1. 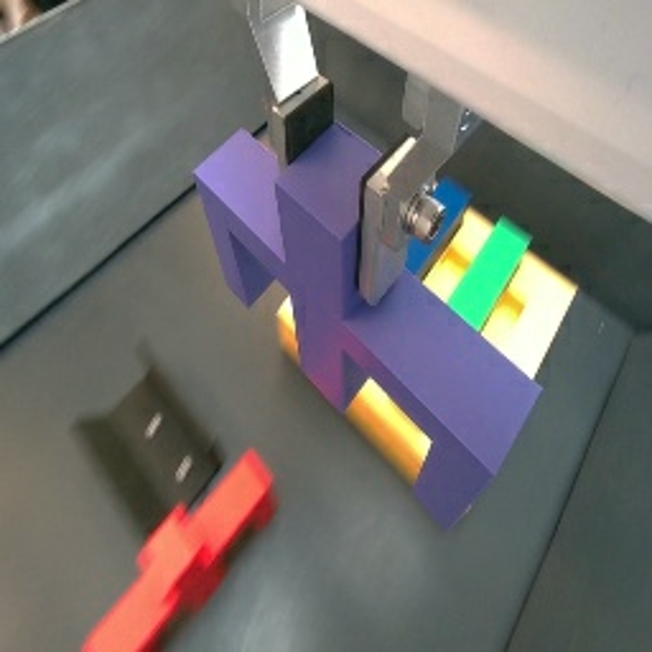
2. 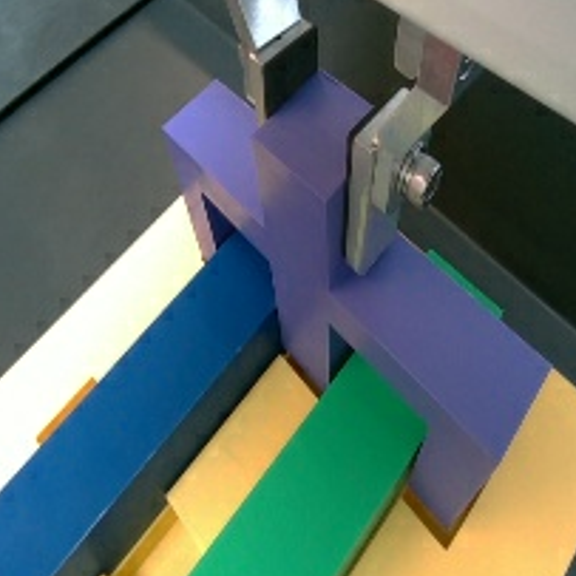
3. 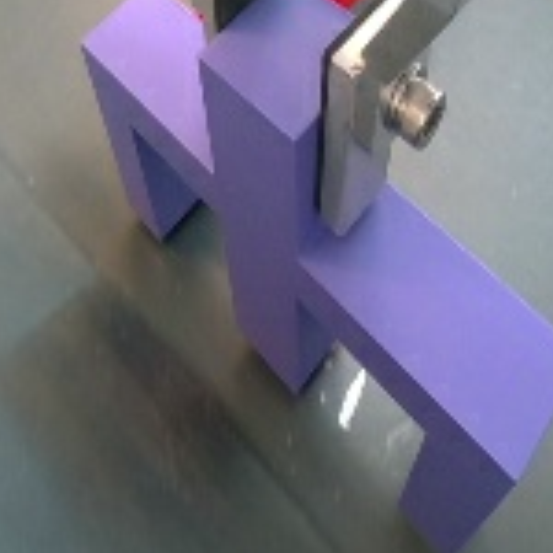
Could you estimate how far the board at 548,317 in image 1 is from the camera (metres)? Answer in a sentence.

I'd estimate 0.42m.

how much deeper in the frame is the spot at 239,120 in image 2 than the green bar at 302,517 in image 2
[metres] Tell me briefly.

0.04m behind.

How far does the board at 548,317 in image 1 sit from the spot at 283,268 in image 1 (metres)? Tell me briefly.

Roughly 0.36m.

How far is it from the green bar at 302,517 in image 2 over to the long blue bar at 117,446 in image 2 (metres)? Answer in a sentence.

They're about 0.08m apart.

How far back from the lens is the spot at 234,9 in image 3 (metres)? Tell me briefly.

Roughly 0.13m from the viewpoint.

